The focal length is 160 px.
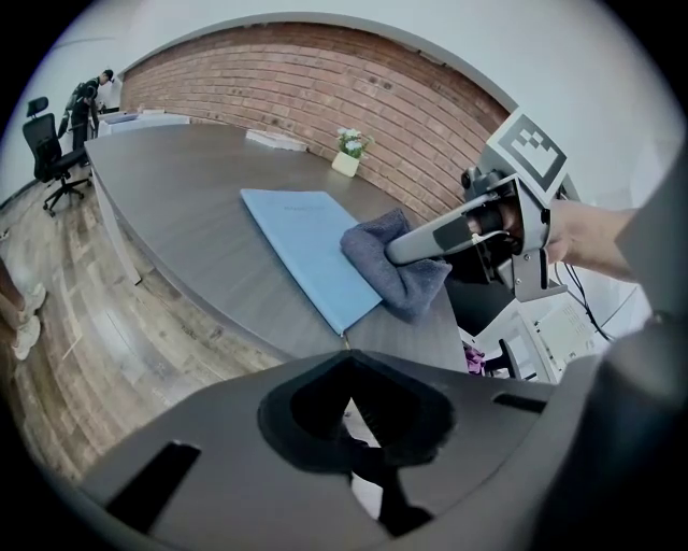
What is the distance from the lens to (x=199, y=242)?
0.367ft

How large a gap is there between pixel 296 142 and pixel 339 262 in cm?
72.7

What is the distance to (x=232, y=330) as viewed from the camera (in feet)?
0.315

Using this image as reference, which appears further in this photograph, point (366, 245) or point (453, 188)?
point (453, 188)

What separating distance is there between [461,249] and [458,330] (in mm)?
148

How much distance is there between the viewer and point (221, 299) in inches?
3.71

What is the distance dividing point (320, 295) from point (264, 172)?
30.3 centimetres

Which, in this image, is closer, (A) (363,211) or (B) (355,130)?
(A) (363,211)

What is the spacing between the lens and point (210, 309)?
0.300 ft

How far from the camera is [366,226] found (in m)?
0.158

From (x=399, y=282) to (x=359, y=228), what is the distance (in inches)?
2.62

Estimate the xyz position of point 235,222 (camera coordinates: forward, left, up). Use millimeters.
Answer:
(150, 118, 53)

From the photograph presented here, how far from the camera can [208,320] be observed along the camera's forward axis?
9.7cm

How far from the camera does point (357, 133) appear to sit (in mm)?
515

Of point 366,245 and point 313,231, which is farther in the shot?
point 313,231

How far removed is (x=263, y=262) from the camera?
13.3 cm

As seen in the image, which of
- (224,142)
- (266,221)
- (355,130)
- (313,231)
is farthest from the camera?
(355,130)

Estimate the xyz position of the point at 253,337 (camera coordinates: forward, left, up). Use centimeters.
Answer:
(9.3, 6.1, -4.3)

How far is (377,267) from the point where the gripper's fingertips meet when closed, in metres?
0.078

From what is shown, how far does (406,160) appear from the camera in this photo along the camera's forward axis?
2.071ft

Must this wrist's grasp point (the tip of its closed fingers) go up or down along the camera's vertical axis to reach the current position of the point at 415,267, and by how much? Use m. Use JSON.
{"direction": "up", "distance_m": 0.058}

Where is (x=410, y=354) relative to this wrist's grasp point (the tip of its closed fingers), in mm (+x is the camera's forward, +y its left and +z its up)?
(25, -50, -23)

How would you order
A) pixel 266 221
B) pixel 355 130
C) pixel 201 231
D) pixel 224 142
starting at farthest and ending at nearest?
pixel 355 130
pixel 224 142
pixel 266 221
pixel 201 231

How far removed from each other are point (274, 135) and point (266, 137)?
0.113 metres

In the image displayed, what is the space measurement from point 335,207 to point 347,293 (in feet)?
0.587

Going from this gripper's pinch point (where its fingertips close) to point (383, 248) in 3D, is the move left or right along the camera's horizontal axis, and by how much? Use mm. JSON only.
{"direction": "right", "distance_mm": 28}

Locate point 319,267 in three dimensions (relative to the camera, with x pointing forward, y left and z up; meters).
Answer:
(0.148, 0.025, 0.004)
